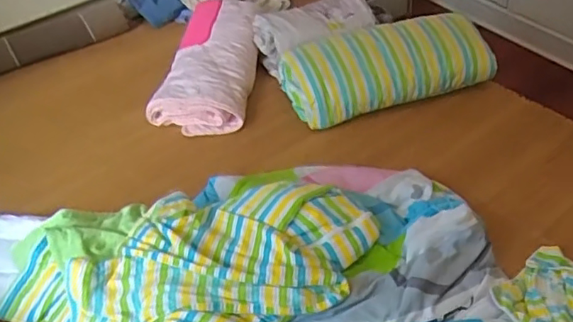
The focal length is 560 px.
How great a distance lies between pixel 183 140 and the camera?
5.234 ft

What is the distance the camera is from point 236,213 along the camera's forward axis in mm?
1139

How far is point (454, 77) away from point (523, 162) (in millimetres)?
316

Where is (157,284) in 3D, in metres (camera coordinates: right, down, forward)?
(-0.223, 0.222, 1.019)

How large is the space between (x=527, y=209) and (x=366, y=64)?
562mm

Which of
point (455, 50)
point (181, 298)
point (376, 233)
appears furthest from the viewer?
point (455, 50)

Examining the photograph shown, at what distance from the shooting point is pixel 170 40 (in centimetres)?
197.0

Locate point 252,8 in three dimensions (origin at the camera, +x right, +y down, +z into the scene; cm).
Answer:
(-9.4, -47.7, 185.4)

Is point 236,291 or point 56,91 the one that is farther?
point 56,91

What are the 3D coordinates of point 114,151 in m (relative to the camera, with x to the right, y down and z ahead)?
(-0.478, -0.022, 1.691)

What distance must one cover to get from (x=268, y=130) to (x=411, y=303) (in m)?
0.72

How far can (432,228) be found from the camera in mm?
1110

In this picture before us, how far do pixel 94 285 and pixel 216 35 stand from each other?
928 mm

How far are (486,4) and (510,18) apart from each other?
178 millimetres

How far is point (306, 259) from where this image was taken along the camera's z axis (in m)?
1.02

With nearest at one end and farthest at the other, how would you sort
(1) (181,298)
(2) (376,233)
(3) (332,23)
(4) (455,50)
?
1. (1) (181,298)
2. (2) (376,233)
3. (4) (455,50)
4. (3) (332,23)

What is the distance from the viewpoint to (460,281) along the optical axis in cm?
103.4

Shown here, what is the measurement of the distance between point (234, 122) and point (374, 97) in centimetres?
38.0

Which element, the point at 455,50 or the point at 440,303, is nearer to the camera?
the point at 440,303

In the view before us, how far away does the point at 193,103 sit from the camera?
1.56 m

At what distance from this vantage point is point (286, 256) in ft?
3.34

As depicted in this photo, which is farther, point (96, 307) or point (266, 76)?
point (266, 76)

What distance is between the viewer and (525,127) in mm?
1381
